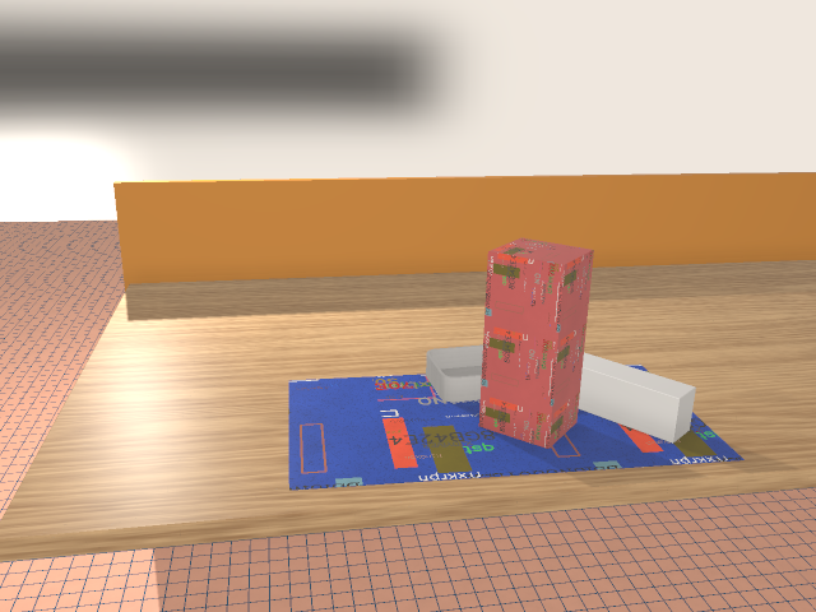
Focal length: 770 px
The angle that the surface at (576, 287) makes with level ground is 90 deg.
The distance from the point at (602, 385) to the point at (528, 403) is 142 mm.
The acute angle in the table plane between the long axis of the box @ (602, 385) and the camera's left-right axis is 43 deg.
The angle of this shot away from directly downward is 71 deg.
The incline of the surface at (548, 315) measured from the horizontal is 90 deg.
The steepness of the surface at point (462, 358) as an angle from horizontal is 90 deg.
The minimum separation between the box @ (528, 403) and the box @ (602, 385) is 40 mm.
